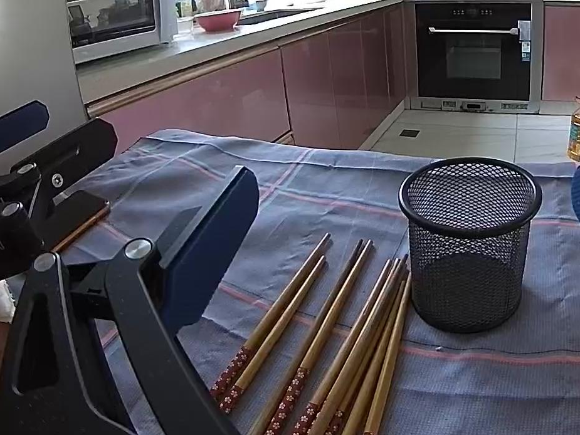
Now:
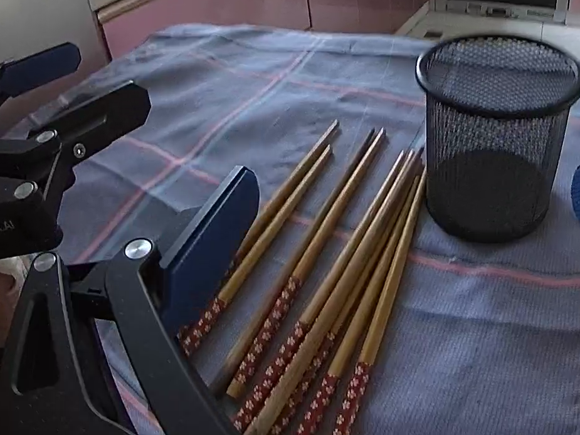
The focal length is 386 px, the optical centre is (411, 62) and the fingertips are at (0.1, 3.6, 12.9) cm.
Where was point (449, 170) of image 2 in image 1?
[430, 274]
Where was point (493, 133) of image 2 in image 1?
[466, 246]
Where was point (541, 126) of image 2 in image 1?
[506, 238]
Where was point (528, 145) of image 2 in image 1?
[496, 252]
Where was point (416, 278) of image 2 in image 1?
[408, 365]
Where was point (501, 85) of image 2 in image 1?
[470, 203]
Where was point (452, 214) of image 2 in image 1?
[436, 311]
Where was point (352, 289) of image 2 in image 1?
[354, 376]
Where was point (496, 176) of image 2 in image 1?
[472, 277]
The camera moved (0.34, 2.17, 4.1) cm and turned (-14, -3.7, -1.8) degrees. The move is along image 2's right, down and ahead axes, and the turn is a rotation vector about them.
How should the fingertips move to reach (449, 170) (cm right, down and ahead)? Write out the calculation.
Same point in image 1: (430, 274)
Lens distortion: too large to triangulate
Estimated depth: about 19.7 cm
Right of the camera: about 2.0 cm
Down from the camera: about 5.7 cm
Offset = (right, down, depth) - fingertips = (2.0, 5.7, 19.7) - (0.1, 3.6, 12.9) = (1.9, 2.1, 6.8) cm
Is that point where the fingertips would close? no
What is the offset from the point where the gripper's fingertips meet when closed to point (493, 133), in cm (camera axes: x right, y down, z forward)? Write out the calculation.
Same point in image 1: (466, 246)
Lens distortion: too large to triangulate
Estimated depth: about 17.0 cm
Right of the camera = (x - centre x) * depth / focal length = (493 - 411) * 17.0 / 386 = 3.6 cm
Down from the camera = (y - centre y) * depth / focal length = (133 - 62) * 17.0 / 386 = 3.1 cm
Offset = (right, down, depth) - fingertips = (3.6, 3.1, 17.0) - (0.1, 3.6, 12.9) = (3.5, -0.5, 4.1) cm
Is that point where the fingertips would close? no
